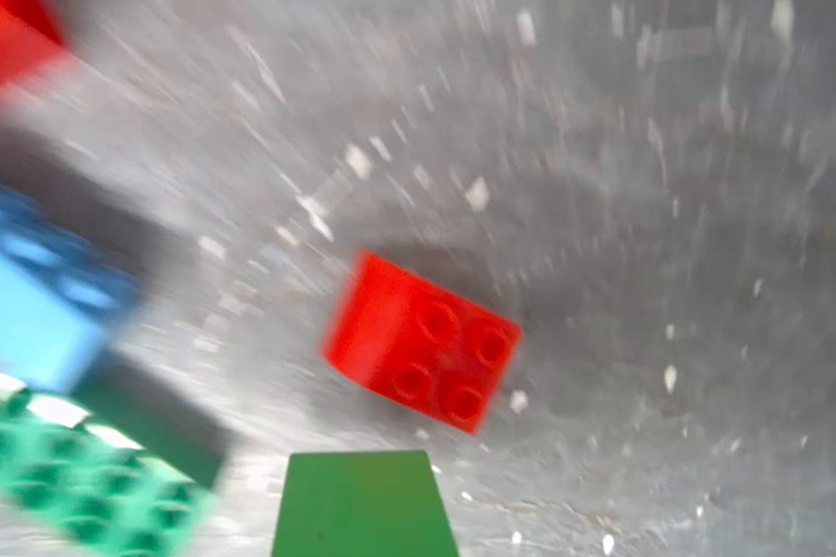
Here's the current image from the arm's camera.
A robot ignoring depth compares the image sizes of the small green brick at (365,521) and the square red brick at (422,342). Would it overestimate or underestimate the true size of the square red brick at (422,342) relative to the small green brick at (365,521)? Answer: underestimate
Moving the small green brick at (365,521) and the square red brick at (422,342) only sideways so that one eclipses the other as seen from the camera, which does the eclipsing, the small green brick at (365,521) or the square red brick at (422,342)? Answer: the small green brick
